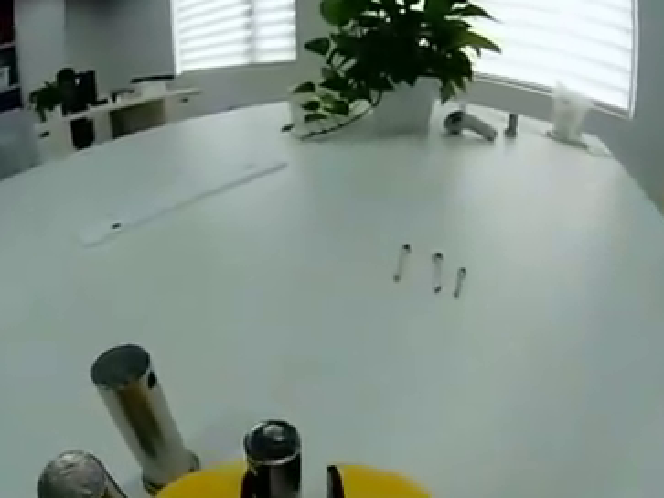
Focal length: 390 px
Question: Along the viewing direction, how far away is the point at (304, 141)?
Answer: 67.0 cm

Question: Of the point at (271, 30) and the point at (253, 180), which sits deeper in the scene?
Answer: the point at (271, 30)

Question: What's the camera depth reading for the point at (525, 262)?
Answer: 30.1 cm

Question: Which of the point at (165, 75) or the point at (478, 392) is the shorter distance from the camera?
Answer: the point at (478, 392)

Question: Find the depth of the point at (75, 8).
Answer: 362.7 cm

